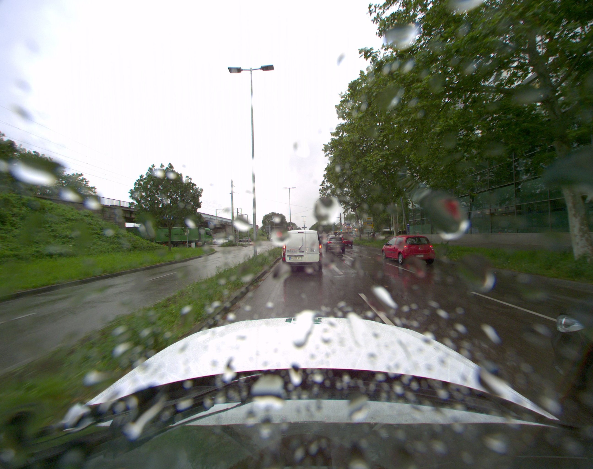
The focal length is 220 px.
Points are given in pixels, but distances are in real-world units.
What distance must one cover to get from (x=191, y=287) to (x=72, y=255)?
51.8ft

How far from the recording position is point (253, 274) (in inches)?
284

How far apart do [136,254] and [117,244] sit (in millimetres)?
4161

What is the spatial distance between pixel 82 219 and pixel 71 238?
5.30 metres

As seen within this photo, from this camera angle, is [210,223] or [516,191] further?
[210,223]

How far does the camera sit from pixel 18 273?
10173 millimetres

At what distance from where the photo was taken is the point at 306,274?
8934mm

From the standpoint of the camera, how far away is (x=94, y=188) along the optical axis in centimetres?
6043

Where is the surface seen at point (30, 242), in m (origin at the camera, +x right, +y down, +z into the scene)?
(-18.08, 0.59, 14.84)

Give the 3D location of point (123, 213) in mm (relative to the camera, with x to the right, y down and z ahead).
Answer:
(-27524, -3005, 34515)

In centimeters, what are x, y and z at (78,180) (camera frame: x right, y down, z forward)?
(-6058, -1422, 6060)

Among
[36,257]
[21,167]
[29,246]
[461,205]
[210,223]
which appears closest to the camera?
[21,167]

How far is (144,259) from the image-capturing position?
578 inches

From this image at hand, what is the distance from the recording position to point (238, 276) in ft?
22.8

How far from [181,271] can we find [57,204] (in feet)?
72.4

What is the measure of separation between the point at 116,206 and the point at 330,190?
3203cm

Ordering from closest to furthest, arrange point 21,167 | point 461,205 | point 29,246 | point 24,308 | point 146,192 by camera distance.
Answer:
point 24,308
point 21,167
point 29,246
point 146,192
point 461,205

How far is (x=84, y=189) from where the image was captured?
57858mm

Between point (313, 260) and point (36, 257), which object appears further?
point (36, 257)

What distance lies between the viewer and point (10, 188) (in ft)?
35.0

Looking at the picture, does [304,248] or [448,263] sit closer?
[304,248]

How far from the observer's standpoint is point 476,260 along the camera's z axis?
399 inches

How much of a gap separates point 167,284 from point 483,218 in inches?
1624
